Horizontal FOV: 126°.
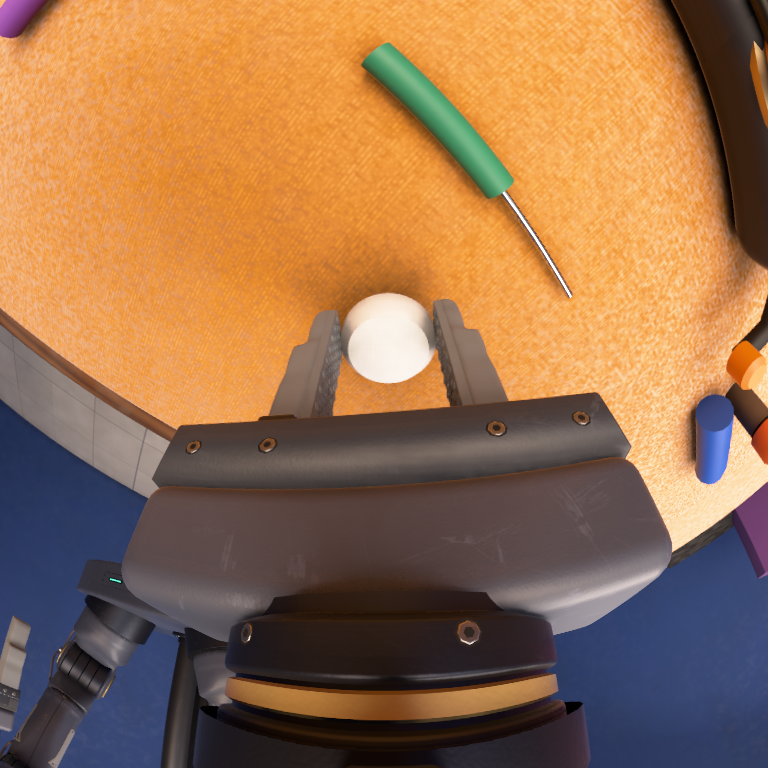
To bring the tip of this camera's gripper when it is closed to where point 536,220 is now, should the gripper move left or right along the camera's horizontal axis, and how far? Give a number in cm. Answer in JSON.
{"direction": "right", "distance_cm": 7.4}

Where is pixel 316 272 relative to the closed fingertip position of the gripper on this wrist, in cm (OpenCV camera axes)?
(-3.5, -2.7, 0.4)

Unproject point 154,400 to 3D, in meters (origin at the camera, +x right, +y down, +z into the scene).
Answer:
(-0.170, 0.012, 0.219)

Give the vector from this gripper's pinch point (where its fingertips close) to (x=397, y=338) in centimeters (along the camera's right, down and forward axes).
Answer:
(0.4, 0.9, -1.3)

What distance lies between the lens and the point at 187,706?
15.22 inches

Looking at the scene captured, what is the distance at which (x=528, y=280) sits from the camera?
167mm

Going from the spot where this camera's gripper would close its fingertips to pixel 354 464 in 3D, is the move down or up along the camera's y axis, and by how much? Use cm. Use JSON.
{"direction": "down", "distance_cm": 4.5}

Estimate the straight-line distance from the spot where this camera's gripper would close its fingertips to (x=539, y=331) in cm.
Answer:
9.2

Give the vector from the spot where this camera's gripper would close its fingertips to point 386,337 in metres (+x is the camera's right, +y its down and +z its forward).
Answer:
(0.000, 0.009, -0.013)

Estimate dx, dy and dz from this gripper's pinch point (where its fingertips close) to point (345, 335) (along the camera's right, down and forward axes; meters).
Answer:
(-0.018, 0.007, -0.008)

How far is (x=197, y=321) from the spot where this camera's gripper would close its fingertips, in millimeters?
112

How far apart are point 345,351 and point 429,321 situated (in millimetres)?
40

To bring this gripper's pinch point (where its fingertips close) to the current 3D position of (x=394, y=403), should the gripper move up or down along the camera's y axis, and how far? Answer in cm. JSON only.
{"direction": "down", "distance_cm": 4.1}

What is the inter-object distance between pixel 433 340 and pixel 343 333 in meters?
0.04

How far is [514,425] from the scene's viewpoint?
0.07m

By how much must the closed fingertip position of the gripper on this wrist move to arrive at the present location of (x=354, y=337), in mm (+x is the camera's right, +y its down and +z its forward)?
(-14, 8, -12)

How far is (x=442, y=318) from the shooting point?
139 mm

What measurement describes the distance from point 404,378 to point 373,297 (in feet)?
0.13

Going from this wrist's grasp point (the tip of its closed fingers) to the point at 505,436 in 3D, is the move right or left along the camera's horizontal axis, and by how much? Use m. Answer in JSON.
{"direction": "right", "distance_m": 0.024}

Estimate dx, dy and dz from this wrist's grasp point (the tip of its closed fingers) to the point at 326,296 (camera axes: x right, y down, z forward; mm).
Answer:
(-31, -16, 13)
